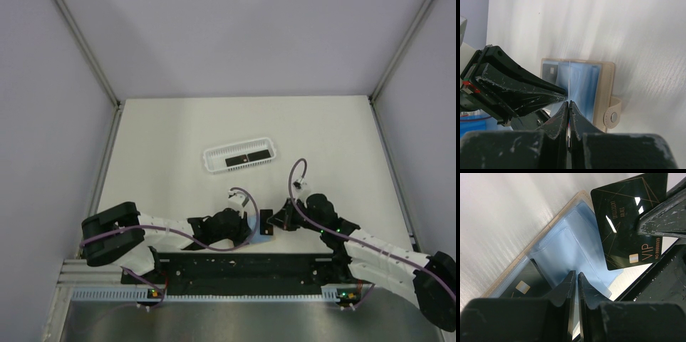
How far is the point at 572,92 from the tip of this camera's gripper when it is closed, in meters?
0.064

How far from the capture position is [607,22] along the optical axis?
0.172 m

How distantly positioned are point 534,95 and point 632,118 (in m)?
0.133

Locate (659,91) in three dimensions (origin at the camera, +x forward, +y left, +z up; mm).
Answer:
(134, -85, -6)

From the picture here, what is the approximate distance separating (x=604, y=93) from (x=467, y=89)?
158 mm

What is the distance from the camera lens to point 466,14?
0.576 m

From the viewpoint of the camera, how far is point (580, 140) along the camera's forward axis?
40 millimetres

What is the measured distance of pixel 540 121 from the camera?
0.295 meters

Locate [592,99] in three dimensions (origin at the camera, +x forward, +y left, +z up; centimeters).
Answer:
(18.4, -2.5, -1.8)

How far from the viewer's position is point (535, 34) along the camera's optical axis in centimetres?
29.9

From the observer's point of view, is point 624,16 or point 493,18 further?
point 493,18

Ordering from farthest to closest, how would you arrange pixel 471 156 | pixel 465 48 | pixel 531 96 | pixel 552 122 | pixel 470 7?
pixel 470 7 > pixel 531 96 > pixel 465 48 > pixel 552 122 > pixel 471 156

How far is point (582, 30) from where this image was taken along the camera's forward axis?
20.2 cm

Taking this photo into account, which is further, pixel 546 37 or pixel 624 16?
pixel 546 37

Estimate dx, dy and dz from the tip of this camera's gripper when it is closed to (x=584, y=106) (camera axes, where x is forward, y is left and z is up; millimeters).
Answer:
(44, -20, -8)

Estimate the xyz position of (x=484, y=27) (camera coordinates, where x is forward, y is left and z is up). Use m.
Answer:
(0.632, 0.411, 0.269)

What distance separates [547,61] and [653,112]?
0.197 meters

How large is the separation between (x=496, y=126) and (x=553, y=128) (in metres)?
0.546

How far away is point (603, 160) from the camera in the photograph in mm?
30

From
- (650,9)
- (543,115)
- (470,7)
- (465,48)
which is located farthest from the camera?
(470,7)

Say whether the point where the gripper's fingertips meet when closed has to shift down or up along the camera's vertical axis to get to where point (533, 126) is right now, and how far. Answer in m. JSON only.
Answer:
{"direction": "down", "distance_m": 0.073}

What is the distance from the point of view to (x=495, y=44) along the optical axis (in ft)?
1.679

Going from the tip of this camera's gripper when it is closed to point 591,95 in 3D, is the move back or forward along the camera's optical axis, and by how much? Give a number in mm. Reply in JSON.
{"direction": "forward", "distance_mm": 36}

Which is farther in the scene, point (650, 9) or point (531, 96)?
point (531, 96)

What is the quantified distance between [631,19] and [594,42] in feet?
0.171

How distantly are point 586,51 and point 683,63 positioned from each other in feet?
0.373

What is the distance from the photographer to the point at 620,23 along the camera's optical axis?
16.0 cm
